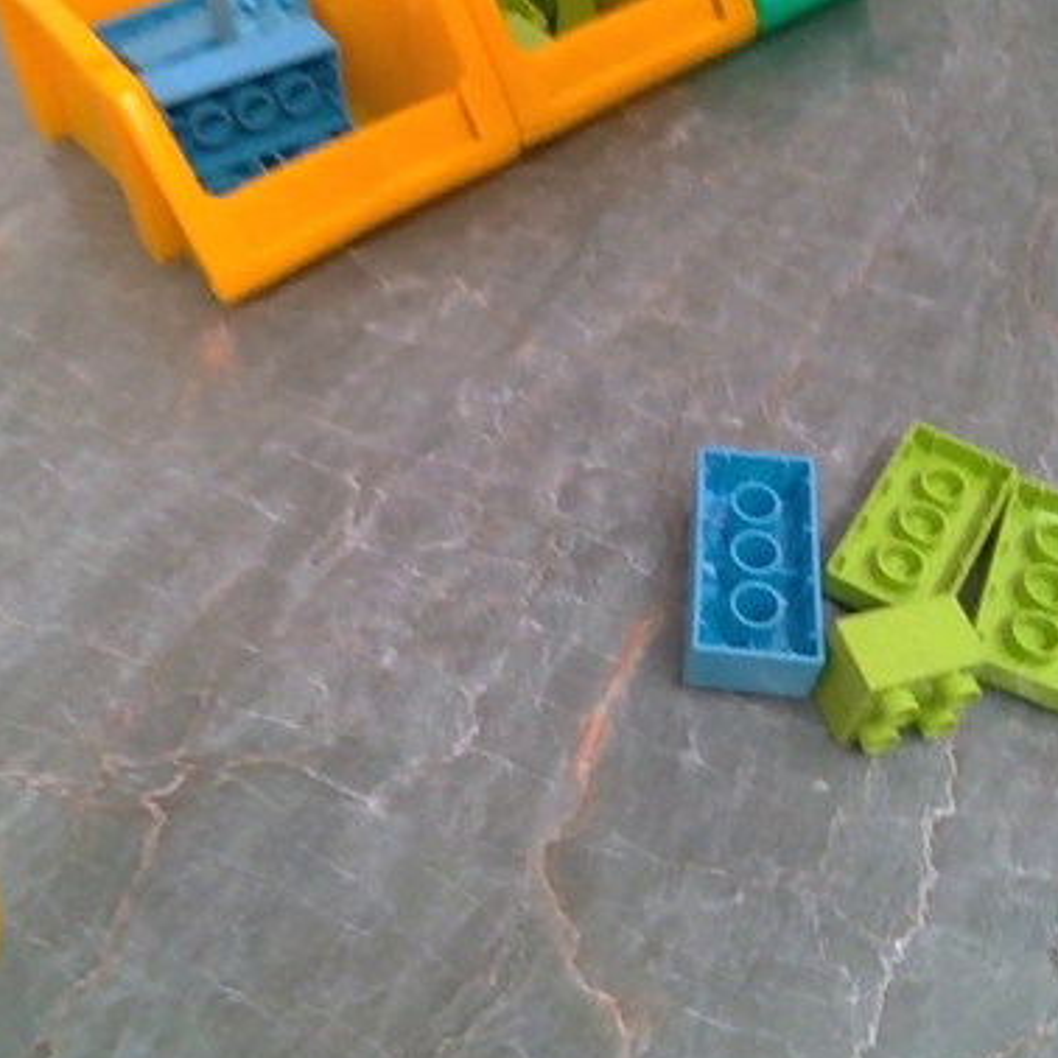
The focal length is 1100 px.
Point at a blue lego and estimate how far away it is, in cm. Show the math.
Pixel: (759, 600)
Opposite edges: (693, 568), (819, 577)
Apparent span = sqrt((819 - 693)^2 + (577 - 568)^2) = 126 px
Physical span: about 3.2 cm
Depth = focal length * physical span / apparent span = 1100 * 3.2 / 126 = 27.9 cm
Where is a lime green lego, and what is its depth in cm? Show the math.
Pixel: (919, 530)
Opposite edges: (868, 499), (972, 561)
Apparent span = sqrt((972 - 868)^2 + (561 - 499)^2) = 121 px
Physical span: about 3.2 cm
Depth = focal length * physical span / apparent span = 1100 * 3.2 / 121 = 29.1 cm
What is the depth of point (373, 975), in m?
0.241
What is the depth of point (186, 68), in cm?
35.5
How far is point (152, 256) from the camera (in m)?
0.381
